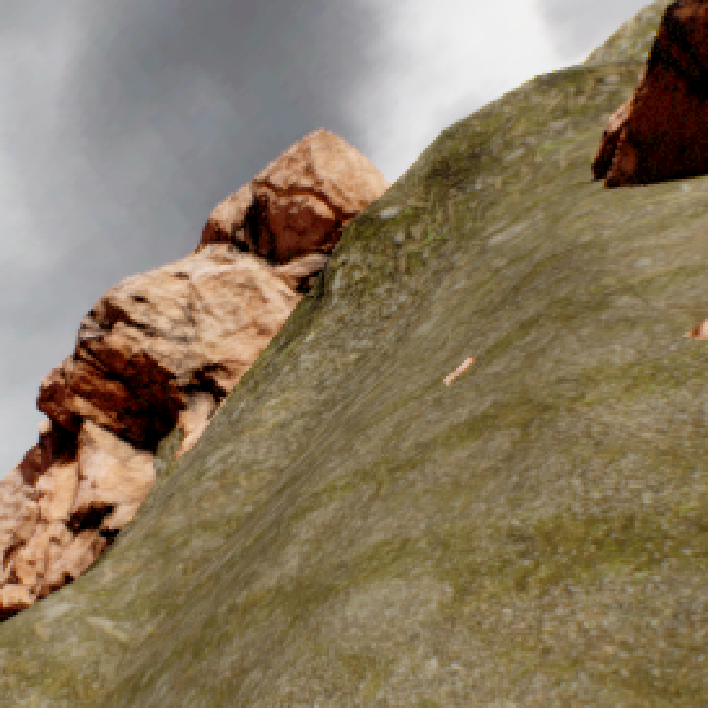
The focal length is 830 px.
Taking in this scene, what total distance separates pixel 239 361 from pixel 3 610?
18.9 meters

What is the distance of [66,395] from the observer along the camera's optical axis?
165 ft

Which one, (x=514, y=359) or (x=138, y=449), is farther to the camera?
(x=138, y=449)

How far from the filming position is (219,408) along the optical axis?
45.7m

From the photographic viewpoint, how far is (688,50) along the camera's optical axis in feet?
70.4

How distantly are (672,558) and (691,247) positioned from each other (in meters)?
8.49

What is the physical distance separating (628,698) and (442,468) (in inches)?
245

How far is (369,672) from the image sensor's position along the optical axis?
29.6 feet

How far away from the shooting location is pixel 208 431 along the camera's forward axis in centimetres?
4198

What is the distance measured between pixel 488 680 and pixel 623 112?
21.9m

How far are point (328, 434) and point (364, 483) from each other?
27.1 feet

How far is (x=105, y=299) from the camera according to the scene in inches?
2024

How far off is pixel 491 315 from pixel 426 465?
691 centimetres

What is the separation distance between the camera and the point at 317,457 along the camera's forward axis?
20841 millimetres

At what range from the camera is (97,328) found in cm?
5124

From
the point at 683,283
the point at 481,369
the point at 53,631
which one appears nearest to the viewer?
the point at 683,283

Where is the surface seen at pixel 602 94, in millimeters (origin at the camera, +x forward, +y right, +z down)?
(37867, 10406, -11003)

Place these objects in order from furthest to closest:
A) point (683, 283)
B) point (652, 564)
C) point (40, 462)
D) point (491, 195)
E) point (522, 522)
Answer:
1. point (40, 462)
2. point (491, 195)
3. point (683, 283)
4. point (522, 522)
5. point (652, 564)

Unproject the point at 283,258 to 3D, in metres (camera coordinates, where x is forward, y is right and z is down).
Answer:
(52.48, -4.69, -5.89)

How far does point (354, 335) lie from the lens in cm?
3503

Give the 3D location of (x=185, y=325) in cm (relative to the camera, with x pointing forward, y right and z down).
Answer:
(5014, -1055, -163)

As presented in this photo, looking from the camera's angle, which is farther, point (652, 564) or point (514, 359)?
point (514, 359)
